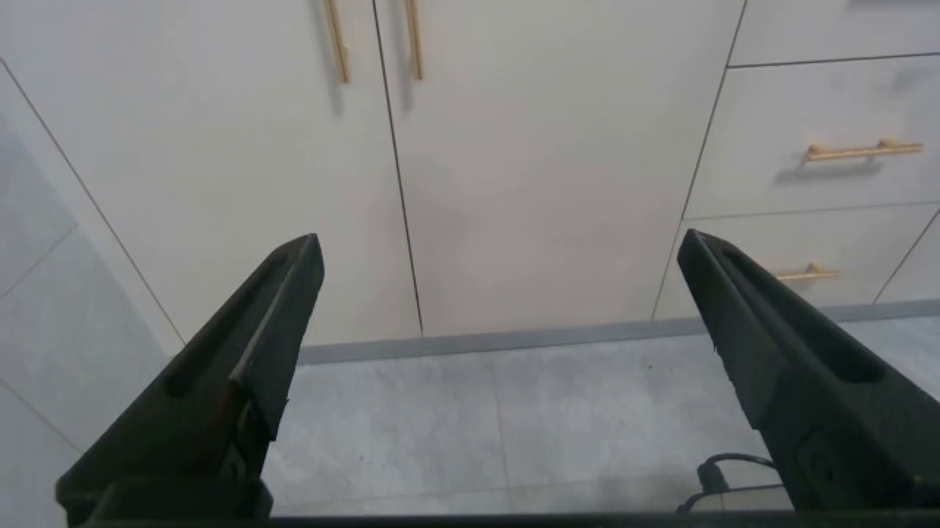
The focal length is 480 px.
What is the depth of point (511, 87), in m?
0.568
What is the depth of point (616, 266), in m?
0.779
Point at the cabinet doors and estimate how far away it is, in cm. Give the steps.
Pixel: (544, 147)
Edges: (401, 167), (693, 167)
Span in the image = 693 - 401 = 292 px
Real span: about 40.5 cm
Distance from the camera = focal length * real span / span in the image = 480 * 40.5 / 292 = 66.6 cm
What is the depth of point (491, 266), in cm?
75.6
